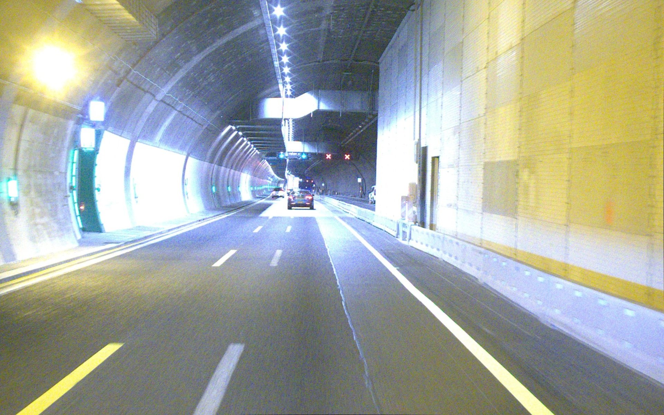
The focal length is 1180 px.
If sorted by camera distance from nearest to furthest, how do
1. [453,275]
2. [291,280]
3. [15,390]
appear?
[15,390] → [291,280] → [453,275]

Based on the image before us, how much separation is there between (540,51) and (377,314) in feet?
23.2

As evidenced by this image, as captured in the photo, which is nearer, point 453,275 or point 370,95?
point 453,275

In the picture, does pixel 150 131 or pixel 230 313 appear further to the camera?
pixel 150 131

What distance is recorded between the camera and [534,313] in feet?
49.0

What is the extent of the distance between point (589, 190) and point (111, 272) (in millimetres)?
9260

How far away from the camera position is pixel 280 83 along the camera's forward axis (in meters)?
65.7

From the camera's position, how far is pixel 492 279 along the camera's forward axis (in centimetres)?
1903

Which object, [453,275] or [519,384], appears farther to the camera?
[453,275]

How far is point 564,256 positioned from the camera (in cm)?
1704

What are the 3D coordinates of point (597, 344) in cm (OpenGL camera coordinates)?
(256, -134, -1133)

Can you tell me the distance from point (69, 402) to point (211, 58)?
1350 inches

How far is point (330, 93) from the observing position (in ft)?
218

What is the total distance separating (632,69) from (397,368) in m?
5.39

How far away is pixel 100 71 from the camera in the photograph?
90.0 ft

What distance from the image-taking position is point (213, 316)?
1403 cm

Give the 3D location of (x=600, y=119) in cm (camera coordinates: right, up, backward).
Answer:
(347, 107, -1520)

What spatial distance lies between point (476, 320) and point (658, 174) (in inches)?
110

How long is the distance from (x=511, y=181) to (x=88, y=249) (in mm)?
10360

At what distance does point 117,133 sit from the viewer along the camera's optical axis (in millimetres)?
35897

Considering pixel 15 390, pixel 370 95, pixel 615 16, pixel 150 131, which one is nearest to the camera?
pixel 15 390

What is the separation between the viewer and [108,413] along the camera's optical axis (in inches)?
318

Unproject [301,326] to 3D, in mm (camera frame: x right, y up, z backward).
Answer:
(-315, -1369, -13270)
